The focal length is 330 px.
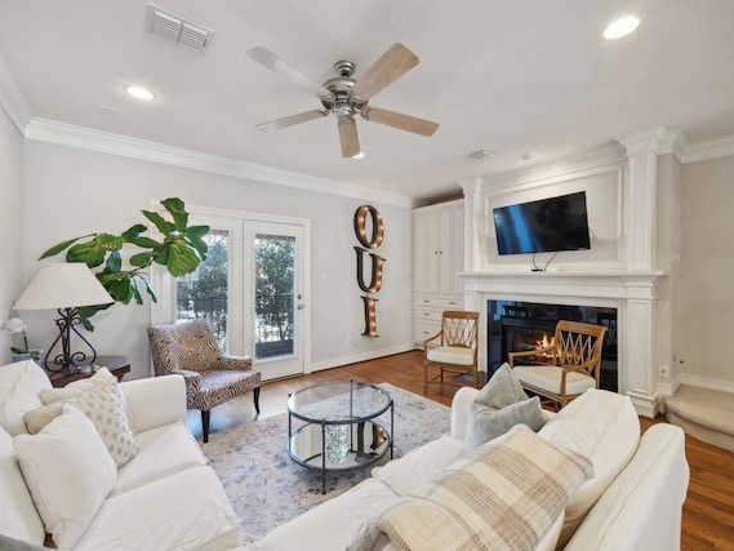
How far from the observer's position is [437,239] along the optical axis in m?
5.21

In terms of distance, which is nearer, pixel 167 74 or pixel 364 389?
pixel 167 74

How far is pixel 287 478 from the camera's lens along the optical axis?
6.98ft

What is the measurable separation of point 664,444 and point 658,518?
27cm

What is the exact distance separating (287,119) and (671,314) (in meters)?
3.72

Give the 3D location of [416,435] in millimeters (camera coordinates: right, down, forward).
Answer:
(390, 1270, 2641)

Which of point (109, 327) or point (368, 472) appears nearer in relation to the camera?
point (368, 472)

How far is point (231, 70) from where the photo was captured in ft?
6.83

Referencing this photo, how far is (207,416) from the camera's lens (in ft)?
8.41

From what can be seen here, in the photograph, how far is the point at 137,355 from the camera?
3.25 meters

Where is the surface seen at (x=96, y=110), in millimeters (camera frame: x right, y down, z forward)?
(-2112, -1288, 2619)

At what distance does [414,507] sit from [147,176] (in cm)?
378

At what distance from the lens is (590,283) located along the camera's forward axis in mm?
3335

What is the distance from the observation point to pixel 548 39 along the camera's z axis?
1.79 metres

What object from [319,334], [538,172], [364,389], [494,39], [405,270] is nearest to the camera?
[494,39]

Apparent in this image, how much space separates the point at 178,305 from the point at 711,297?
208 inches

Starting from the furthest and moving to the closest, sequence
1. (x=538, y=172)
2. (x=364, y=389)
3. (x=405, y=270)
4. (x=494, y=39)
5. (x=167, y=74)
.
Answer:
(x=405, y=270) > (x=538, y=172) > (x=364, y=389) > (x=167, y=74) > (x=494, y=39)

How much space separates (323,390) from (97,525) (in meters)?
1.59

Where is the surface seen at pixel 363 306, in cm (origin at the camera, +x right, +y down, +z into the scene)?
(-6, 46, 497)

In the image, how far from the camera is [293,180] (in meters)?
4.22

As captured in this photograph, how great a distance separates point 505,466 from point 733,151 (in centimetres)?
414

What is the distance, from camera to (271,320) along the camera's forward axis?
4129mm

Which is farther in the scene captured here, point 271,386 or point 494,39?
point 271,386
